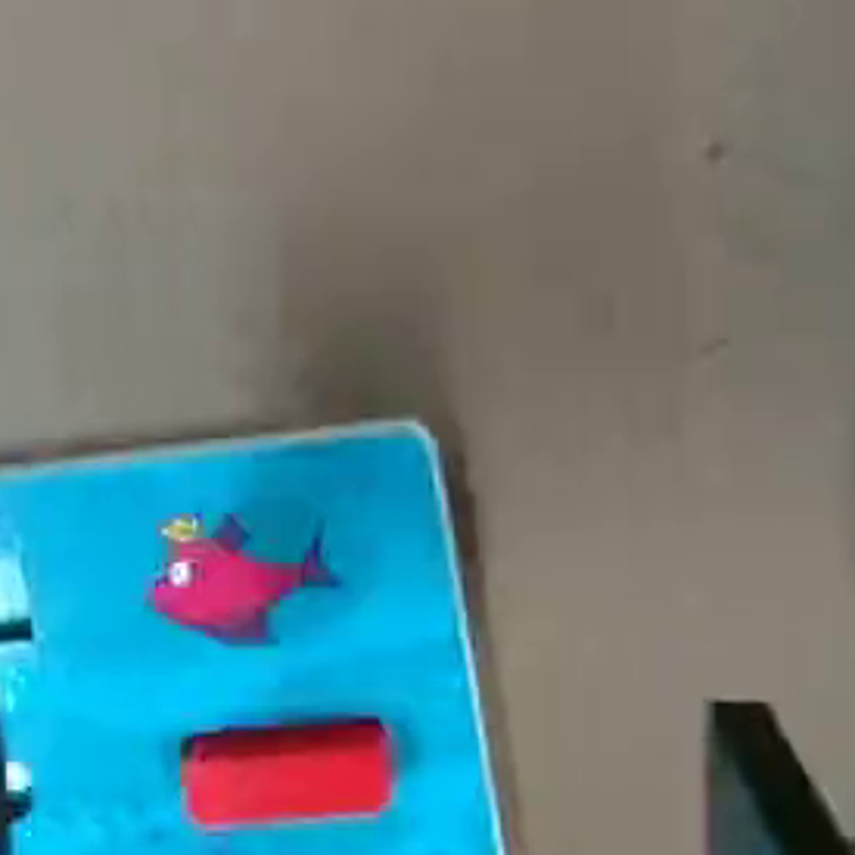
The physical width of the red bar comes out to 1.5 cm.
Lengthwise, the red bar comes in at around 3.3 cm.
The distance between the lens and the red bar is 18.5 cm.
